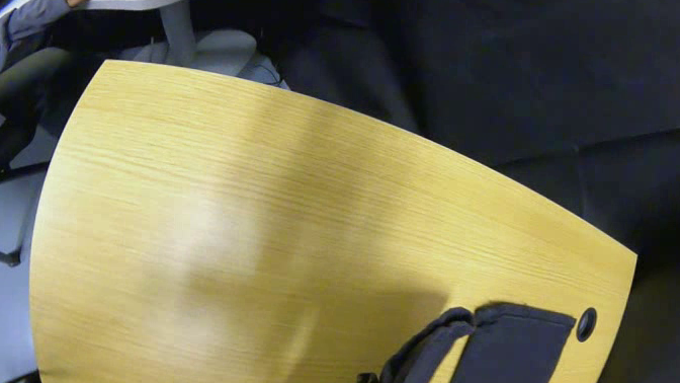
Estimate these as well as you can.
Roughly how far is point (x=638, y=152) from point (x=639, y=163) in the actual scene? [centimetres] Approximately 2.9 cm.
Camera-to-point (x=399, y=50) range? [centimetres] I'd estimate 80.2 cm.
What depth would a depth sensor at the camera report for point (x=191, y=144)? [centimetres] I'd say 25.2 cm.
